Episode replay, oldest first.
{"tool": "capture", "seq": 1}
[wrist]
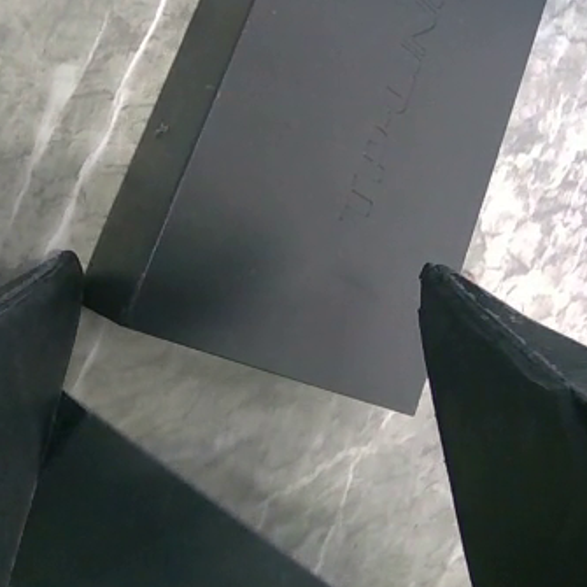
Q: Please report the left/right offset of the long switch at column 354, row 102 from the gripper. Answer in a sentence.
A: The lateral move that lines the hand up with the long switch at column 354, row 102 is 0.025m right.
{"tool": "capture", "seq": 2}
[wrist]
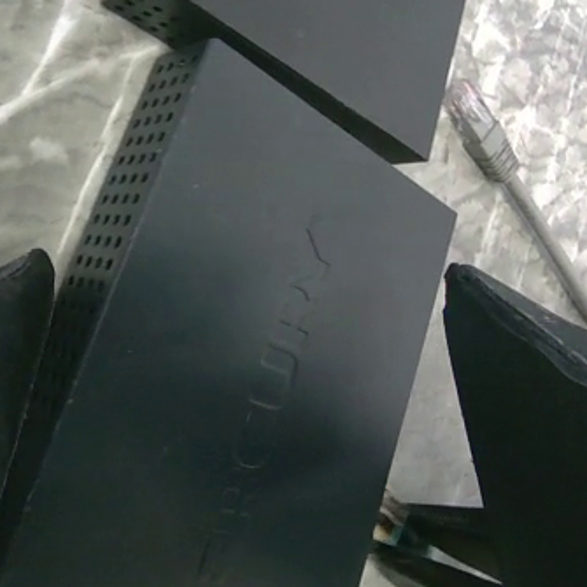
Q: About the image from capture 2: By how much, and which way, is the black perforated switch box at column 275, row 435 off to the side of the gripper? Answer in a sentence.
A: The left-right offset of the black perforated switch box at column 275, row 435 with respect to the end effector is 0.007m right.
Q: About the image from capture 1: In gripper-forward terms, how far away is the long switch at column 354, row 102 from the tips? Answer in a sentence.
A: Looking down the gripper's axis, the fingertips are behind the long switch at column 354, row 102 by 0.041m.
